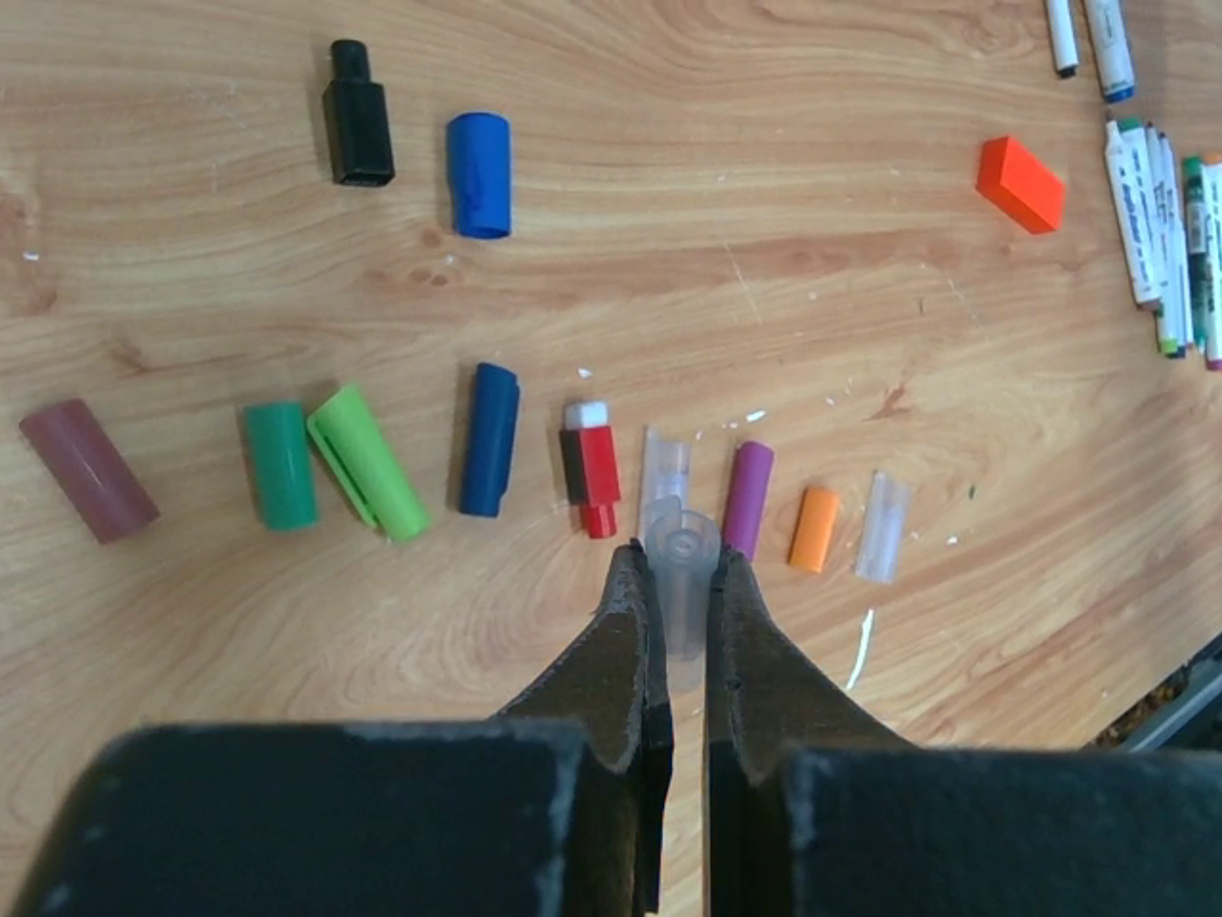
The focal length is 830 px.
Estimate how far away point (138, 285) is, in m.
0.185
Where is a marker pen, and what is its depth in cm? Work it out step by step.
Pixel: (1119, 142)
Opposite edges: (1124, 135), (1140, 302)
Apparent span = sqrt((1140 - 1124)**2 + (302 - 135)**2) = 168 px
Real span ~ 9.1 cm
Depth = focal length * real span / apparent span = 830 * 9.1 / 168 = 45.0 cm
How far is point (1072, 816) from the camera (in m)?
0.033
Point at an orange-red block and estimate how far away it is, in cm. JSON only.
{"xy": [1018, 182], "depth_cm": 37.4}
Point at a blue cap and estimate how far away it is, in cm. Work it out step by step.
Pixel: (478, 132)
Opposite edges: (479, 113), (479, 237)
Apparent span = 237 - 113 = 124 px
Real span ~ 3.3 cm
Depth = focal length * real span / apparent span = 830 * 3.3 / 124 = 22.1 cm
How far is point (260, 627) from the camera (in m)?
0.200
